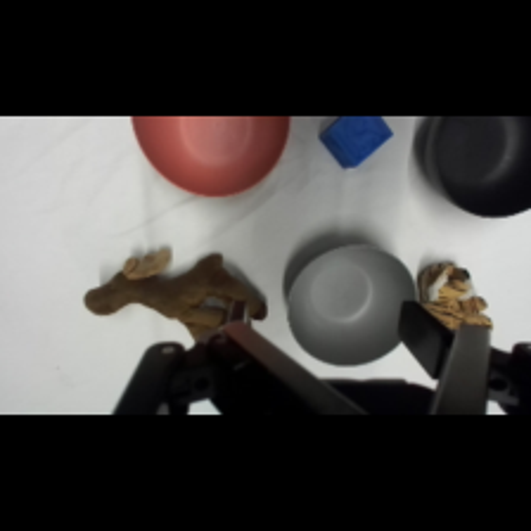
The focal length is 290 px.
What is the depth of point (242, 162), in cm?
37.4
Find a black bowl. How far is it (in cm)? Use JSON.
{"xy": [482, 162], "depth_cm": 38.8}
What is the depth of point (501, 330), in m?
0.458
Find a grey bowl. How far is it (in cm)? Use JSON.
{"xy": [344, 306], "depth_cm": 43.3}
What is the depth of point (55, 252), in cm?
40.1
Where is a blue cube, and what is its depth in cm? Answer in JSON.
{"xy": [352, 138], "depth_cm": 33.3}
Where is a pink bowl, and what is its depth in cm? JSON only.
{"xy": [202, 155], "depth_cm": 37.3}
